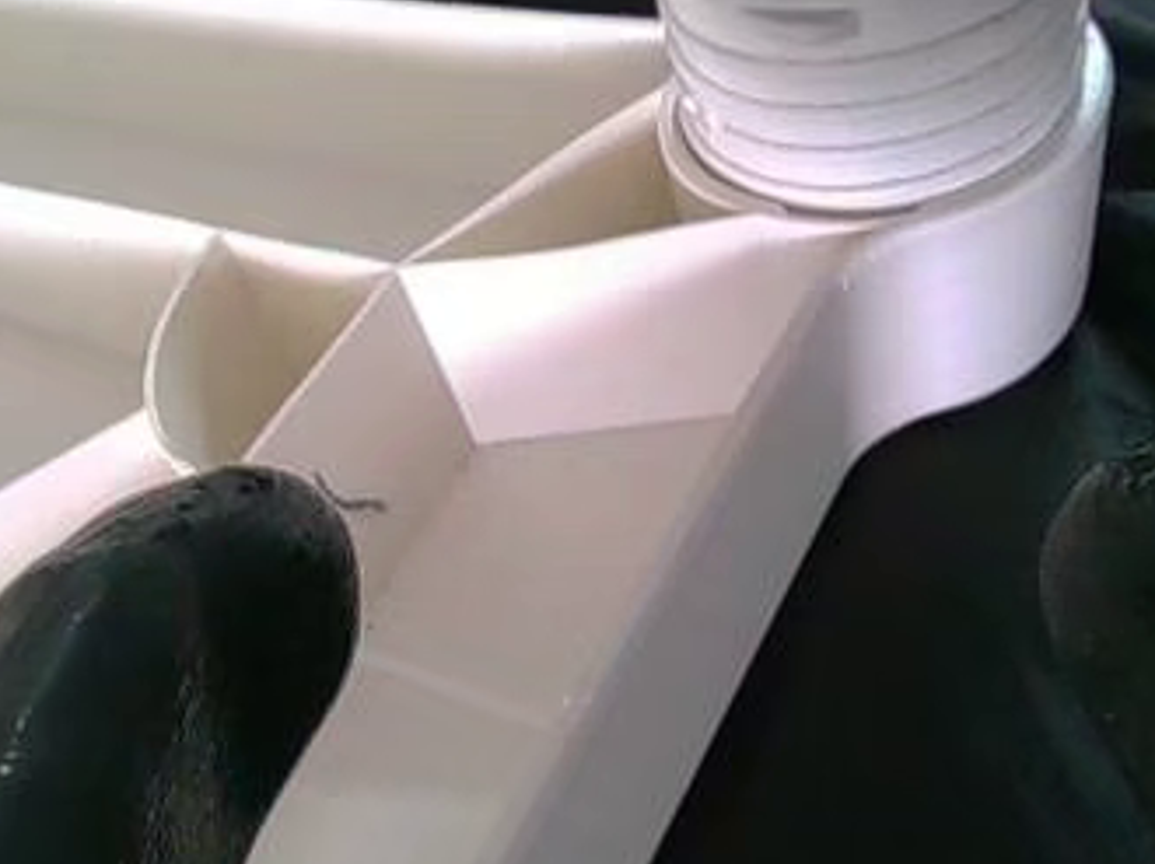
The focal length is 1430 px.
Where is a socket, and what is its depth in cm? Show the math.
Location: (894, 201)
Endpoints: (666, 41), (1090, 41)
Size in the image = 1090 - 666 = 424 px
Physical size ≈ 5.5 cm
Depth = focal length · physical size / size in the image = 1430 · 5.5 / 424 = 18.5 cm
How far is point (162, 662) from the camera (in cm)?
7.2
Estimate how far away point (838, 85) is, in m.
0.176
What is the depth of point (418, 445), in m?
0.208
